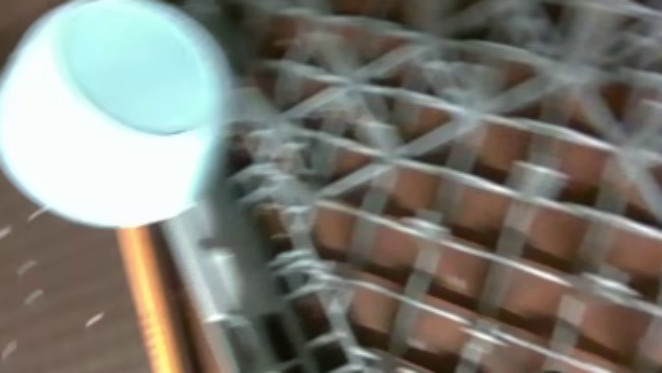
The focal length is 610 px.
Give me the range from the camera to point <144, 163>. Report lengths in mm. 264 millimeters
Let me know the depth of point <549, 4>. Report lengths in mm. 365 millimeters
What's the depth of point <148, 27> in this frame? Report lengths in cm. 28.5 centimeters
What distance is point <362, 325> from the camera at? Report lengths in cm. 36.8 centimeters
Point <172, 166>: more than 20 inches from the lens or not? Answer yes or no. no
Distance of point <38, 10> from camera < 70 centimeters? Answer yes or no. yes
